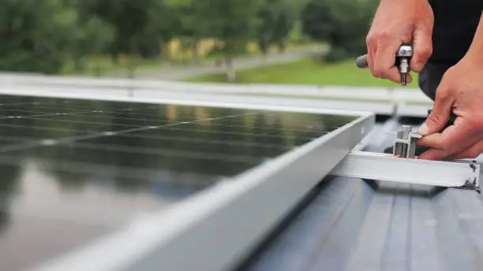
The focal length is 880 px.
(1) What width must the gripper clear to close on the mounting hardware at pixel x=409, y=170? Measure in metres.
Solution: 0.04 m
